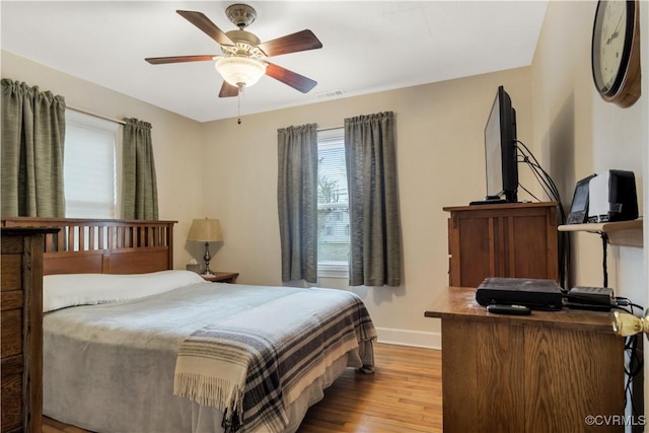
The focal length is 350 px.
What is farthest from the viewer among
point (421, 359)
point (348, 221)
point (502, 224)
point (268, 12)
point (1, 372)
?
point (348, 221)

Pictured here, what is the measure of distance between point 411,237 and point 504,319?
2.61 metres

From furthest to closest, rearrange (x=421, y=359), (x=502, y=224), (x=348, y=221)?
(x=348, y=221), (x=421, y=359), (x=502, y=224)

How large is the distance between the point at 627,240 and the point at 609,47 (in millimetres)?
610

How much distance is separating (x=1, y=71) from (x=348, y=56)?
268 centimetres

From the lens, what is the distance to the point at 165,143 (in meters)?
4.08

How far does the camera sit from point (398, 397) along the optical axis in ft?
7.95

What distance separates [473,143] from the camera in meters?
3.31

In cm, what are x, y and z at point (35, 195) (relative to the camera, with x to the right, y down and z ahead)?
(-227, -17, 278)

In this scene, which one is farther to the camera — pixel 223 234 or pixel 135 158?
pixel 223 234

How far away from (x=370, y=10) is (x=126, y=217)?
2915 millimetres

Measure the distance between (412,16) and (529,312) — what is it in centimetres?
213

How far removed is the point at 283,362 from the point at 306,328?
322 mm

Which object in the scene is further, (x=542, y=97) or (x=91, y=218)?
(x=91, y=218)

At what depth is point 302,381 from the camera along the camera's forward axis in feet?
6.15

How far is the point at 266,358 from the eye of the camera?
1638mm

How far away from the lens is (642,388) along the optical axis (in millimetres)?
923

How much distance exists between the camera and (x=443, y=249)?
339 centimetres

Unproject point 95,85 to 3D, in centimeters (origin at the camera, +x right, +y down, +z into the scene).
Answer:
(-217, -124, 336)

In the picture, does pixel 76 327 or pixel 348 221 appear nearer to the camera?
pixel 76 327

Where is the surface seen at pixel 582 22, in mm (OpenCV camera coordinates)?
(1115, -837, 1525)

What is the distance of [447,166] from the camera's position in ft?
11.2

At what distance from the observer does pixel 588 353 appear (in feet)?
2.91
